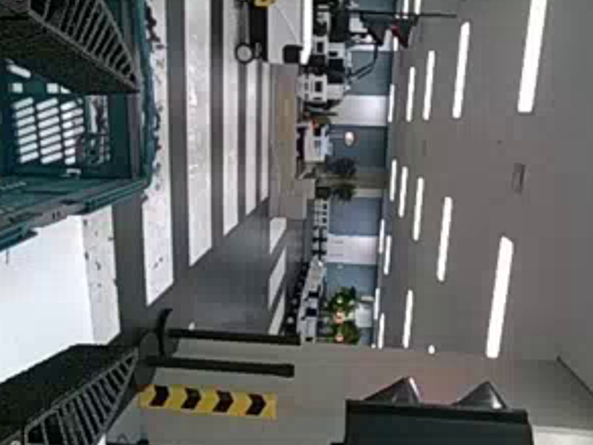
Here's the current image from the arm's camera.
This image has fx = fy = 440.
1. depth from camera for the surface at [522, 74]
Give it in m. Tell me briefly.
3.9 meters.
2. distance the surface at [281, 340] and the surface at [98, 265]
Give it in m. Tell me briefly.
Around 1.3 meters, point to point.
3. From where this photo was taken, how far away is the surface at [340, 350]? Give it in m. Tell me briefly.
I'd estimate 3.1 meters.
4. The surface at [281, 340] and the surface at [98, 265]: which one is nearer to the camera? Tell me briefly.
The surface at [98, 265] is in front.
